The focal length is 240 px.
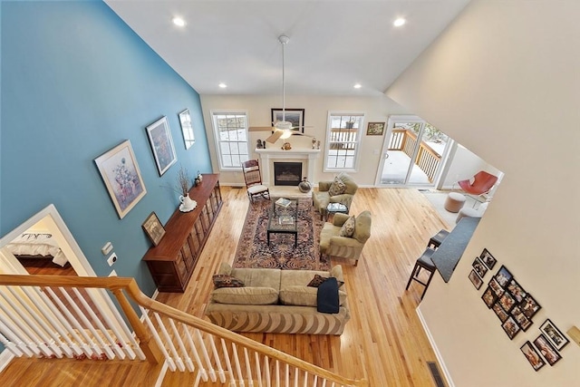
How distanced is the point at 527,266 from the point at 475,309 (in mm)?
889

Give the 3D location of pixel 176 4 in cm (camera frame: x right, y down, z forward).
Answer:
(-144, -239, 309)

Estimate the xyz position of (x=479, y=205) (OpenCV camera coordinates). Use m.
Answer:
(5.26, 0.33, 6.74)

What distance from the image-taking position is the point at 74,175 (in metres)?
2.70

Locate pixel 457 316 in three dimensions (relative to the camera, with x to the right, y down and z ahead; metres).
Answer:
(2.09, 1.54, 3.04)

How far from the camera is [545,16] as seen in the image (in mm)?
2014

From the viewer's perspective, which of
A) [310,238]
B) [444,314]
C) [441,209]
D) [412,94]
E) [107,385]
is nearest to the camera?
[107,385]

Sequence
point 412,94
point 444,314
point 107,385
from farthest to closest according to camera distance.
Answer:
point 412,94 → point 444,314 → point 107,385

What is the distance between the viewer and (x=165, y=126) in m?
4.63

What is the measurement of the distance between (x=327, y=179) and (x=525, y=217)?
553cm

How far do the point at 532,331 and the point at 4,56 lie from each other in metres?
5.09

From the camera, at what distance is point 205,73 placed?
16.6ft

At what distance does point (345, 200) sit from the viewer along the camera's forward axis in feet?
19.5

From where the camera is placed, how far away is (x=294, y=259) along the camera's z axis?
4.96 metres

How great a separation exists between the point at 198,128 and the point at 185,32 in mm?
2961

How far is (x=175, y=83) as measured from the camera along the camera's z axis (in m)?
5.03

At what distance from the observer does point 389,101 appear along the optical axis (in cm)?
636

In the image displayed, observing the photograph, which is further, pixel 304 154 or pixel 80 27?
pixel 304 154

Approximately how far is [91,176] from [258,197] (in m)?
4.38

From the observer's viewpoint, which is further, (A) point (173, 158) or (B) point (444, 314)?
(A) point (173, 158)

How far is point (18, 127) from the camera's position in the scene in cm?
216

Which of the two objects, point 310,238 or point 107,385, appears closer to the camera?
point 107,385

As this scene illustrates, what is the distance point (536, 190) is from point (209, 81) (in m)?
5.73
